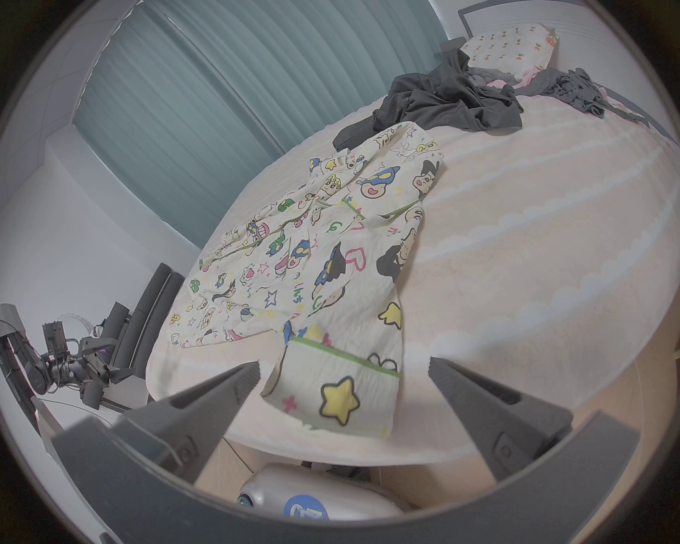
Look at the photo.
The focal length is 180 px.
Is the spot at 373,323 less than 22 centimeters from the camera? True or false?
true
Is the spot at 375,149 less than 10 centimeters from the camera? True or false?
false
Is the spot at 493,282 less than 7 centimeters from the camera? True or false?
false
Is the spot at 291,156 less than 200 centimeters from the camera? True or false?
true
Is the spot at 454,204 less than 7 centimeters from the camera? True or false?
false
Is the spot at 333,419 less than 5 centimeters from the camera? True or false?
false
